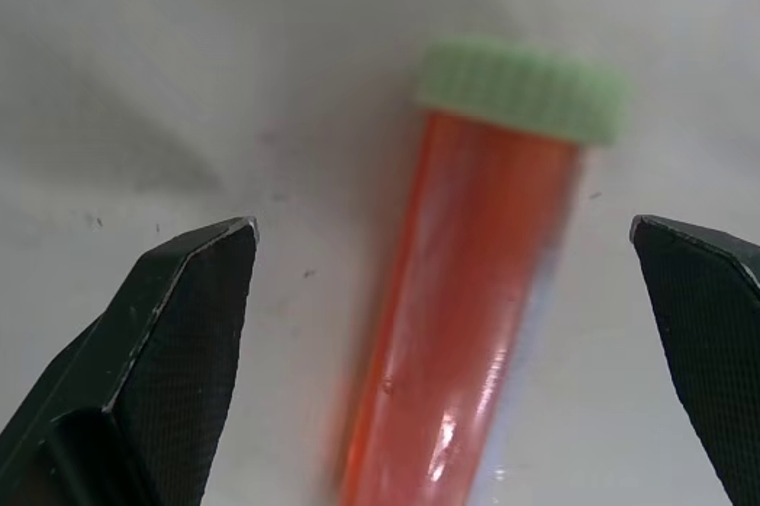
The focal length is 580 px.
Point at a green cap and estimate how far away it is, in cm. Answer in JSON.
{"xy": [562, 97], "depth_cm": 10.6}
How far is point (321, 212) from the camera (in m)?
0.111
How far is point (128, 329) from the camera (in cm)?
6.3
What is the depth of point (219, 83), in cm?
10.5
